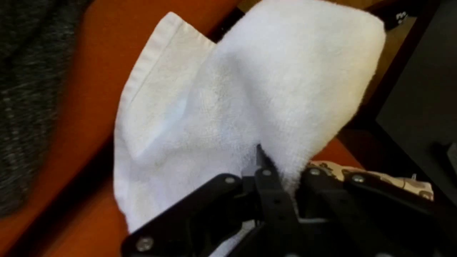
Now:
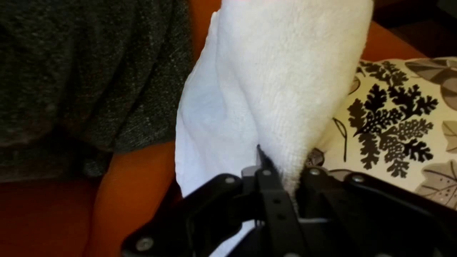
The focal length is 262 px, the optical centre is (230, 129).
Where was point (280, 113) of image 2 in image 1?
moved
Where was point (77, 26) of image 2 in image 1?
out of view
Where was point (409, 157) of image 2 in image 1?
out of view
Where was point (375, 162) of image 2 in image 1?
out of view
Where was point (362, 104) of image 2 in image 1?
hidden
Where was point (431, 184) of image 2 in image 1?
out of view
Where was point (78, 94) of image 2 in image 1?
out of view
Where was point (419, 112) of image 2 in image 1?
hidden
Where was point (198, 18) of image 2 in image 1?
[87, 54]
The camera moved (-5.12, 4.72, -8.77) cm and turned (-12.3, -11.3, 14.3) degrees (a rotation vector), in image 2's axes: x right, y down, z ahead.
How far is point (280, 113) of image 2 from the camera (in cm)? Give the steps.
Match in image 1: it moved, so can't triangulate
Depth ≈ 14.5 cm
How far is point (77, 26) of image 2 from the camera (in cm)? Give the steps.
Match in image 1: out of view, so can't triangulate
Depth ≈ 18.4 cm
